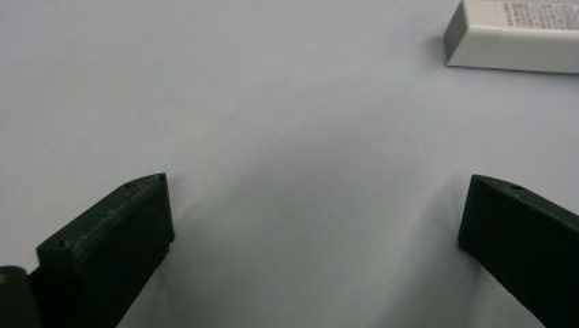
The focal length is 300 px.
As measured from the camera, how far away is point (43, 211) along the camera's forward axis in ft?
0.34

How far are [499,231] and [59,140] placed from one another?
15.0 cm

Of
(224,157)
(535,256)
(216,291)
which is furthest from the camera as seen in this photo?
(224,157)

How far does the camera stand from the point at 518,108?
0.12 metres

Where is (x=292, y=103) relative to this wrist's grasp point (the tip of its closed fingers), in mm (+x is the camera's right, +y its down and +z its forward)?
(-9, -31, 8)

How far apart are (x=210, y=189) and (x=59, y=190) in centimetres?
5.5

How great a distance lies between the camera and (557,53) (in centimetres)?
11.4

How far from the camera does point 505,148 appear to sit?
11.1cm

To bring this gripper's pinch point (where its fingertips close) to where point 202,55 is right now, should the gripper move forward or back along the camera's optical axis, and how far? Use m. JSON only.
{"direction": "forward", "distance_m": 0.021}

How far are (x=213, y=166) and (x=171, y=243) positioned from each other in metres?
0.03

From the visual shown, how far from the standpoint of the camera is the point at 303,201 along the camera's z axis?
0.336 feet

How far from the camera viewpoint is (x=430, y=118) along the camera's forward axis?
0.12 m

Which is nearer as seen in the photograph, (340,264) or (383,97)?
(340,264)

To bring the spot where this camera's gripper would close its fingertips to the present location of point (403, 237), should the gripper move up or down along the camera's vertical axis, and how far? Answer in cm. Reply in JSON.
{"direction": "down", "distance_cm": 1.7}

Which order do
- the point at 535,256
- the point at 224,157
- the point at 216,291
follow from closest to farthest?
the point at 535,256 < the point at 216,291 < the point at 224,157

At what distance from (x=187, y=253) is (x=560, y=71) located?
0.16 meters

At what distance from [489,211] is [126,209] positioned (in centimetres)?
8.7

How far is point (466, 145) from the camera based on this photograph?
111 millimetres

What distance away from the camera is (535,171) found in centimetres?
10.6

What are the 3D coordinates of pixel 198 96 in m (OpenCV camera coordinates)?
(-0.037, -0.028, 0.123)

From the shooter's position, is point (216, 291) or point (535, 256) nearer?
point (535, 256)

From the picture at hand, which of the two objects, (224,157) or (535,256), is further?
(224,157)

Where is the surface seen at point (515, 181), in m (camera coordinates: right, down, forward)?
(0.081, 0.006, 0.105)

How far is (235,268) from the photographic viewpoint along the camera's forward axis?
93 millimetres

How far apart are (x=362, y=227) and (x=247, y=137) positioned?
5.3cm

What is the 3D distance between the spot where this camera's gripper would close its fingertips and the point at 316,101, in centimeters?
3.3

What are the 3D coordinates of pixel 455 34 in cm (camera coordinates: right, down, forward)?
(6.9, -5.3, 12.1)
